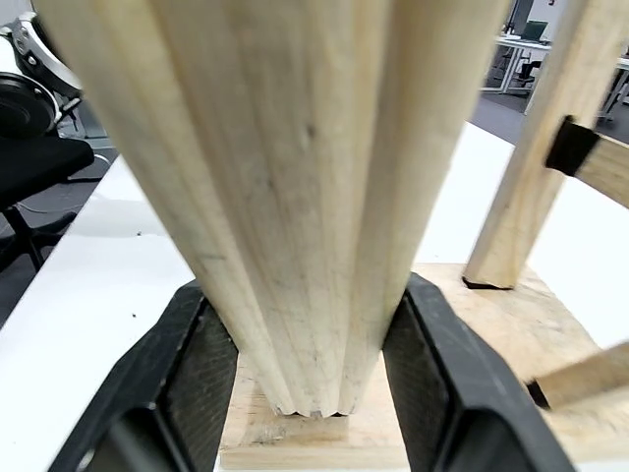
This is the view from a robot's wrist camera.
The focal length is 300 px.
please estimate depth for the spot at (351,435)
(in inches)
4.5 in, roughly.
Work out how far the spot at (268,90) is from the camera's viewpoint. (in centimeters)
I'd estimate 3.8 cm.
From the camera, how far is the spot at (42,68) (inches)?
Looks like 9.0 in.
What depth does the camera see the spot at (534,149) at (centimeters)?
18.5 cm, roughly.
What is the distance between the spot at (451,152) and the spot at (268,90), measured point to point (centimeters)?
They're about 3.1 cm apart.
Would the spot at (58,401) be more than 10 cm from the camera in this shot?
Yes
